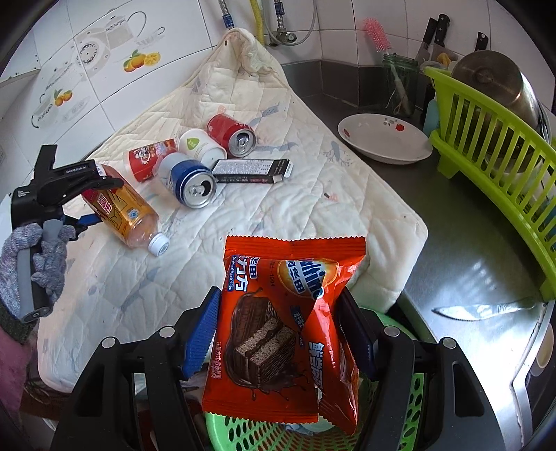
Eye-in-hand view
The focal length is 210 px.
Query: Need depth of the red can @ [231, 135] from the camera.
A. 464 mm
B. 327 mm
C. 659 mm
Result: B
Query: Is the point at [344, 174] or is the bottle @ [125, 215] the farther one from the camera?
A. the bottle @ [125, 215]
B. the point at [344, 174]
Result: B
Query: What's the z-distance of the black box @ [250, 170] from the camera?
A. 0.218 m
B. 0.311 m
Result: B
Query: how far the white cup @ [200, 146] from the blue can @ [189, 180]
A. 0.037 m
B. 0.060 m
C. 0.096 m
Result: C
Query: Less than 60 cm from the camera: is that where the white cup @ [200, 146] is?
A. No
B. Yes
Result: B
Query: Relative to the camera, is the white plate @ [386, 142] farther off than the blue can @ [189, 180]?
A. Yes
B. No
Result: A
